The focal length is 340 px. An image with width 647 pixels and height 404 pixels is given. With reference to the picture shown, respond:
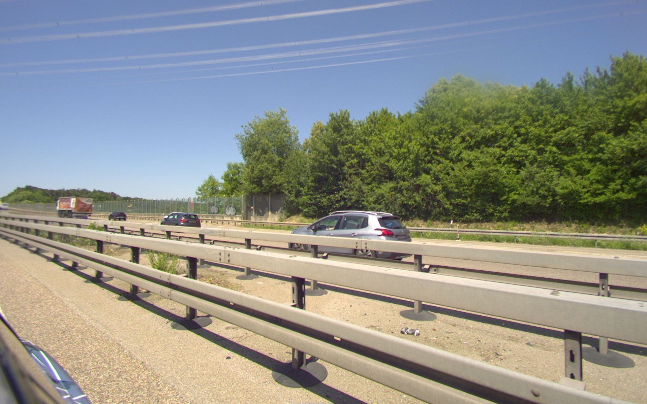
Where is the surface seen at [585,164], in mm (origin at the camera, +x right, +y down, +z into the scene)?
(18349, -2455, 23122)

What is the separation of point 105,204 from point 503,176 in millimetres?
81373

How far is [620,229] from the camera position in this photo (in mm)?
21602

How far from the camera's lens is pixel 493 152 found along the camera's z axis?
88.4ft

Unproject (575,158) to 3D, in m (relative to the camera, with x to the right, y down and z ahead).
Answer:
(17.89, -2.91, 23.44)

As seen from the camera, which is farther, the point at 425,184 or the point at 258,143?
the point at 258,143

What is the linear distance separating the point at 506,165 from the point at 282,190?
23561mm

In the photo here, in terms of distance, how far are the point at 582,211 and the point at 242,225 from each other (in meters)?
30.5

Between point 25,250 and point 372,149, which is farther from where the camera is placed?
point 372,149

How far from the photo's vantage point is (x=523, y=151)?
2536 cm

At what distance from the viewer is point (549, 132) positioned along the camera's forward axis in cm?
2455

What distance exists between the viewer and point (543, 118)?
81.4 feet

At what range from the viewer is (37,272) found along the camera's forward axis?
7831mm

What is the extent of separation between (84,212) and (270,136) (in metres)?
39.5

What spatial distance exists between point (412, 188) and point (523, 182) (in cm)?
843

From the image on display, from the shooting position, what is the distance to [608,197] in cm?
2155

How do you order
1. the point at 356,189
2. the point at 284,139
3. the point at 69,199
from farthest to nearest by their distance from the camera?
1. the point at 69,199
2. the point at 284,139
3. the point at 356,189

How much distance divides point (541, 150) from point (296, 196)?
78.9 ft

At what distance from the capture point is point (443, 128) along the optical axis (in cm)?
2901

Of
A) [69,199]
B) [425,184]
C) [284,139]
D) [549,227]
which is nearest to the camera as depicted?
[549,227]

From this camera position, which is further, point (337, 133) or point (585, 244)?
point (337, 133)

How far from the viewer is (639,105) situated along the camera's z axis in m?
21.1

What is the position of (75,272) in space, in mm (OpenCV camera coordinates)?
(-5721, 1640, 7929)
